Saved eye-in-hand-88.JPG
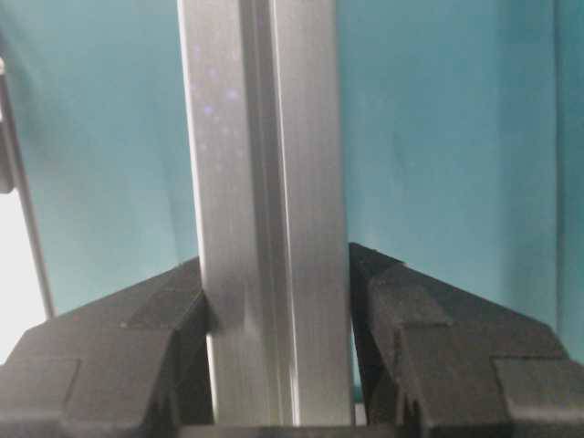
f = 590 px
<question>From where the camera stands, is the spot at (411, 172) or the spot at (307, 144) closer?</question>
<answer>The spot at (307, 144).</answer>
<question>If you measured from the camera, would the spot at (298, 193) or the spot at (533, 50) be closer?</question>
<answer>The spot at (298, 193).</answer>
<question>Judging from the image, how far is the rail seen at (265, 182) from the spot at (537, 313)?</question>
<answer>46.1cm.</answer>
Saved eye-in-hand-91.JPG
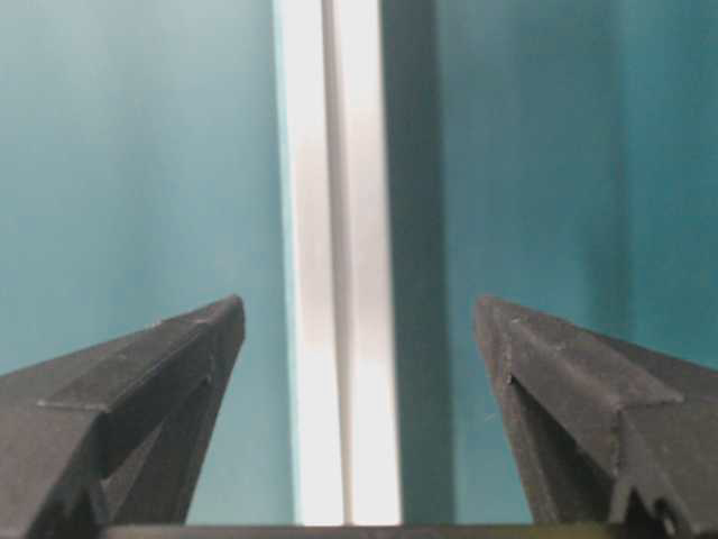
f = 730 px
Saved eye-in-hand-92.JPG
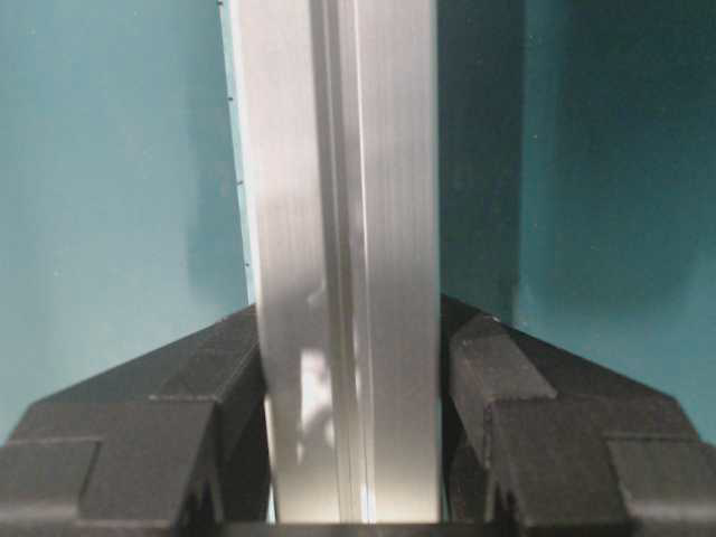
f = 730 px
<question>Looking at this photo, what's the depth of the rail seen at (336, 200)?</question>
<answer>10.9cm.</answer>
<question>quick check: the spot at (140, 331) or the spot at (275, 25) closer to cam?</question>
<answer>The spot at (275, 25).</answer>
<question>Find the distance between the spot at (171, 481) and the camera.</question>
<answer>7.2cm.</answer>
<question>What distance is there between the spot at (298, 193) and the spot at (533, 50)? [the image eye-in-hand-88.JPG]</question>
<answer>41.0cm.</answer>
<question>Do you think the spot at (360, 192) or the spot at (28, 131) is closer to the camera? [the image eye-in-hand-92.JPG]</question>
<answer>The spot at (360, 192).</answer>
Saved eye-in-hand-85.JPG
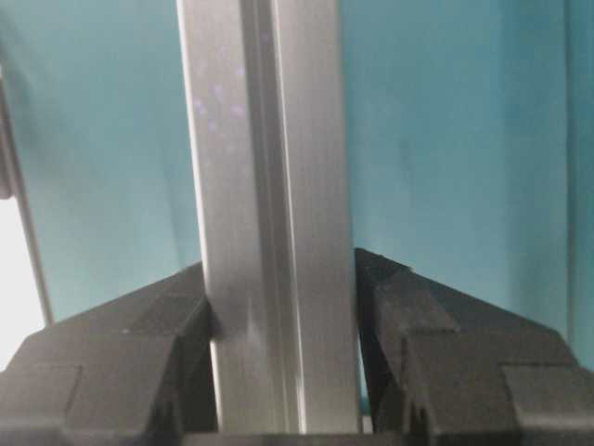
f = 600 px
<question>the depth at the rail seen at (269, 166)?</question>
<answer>10.7cm.</answer>
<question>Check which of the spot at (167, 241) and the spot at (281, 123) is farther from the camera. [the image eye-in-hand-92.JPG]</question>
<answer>The spot at (167, 241).</answer>
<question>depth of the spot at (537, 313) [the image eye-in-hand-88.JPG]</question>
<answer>50.7cm.</answer>
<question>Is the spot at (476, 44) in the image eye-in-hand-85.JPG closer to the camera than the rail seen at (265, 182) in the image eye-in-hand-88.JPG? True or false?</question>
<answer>False.</answer>
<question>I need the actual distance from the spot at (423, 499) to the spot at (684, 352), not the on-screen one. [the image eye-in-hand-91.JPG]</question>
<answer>11.2cm.</answer>
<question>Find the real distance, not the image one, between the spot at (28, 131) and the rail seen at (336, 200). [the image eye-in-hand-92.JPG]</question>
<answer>8.6cm.</answer>
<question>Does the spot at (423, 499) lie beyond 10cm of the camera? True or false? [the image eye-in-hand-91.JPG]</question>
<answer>True.</answer>
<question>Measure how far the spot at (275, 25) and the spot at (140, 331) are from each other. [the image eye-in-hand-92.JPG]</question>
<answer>9.4cm.</answer>
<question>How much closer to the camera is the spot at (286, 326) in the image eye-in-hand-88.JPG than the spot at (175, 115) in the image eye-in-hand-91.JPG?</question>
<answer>16.7cm.</answer>
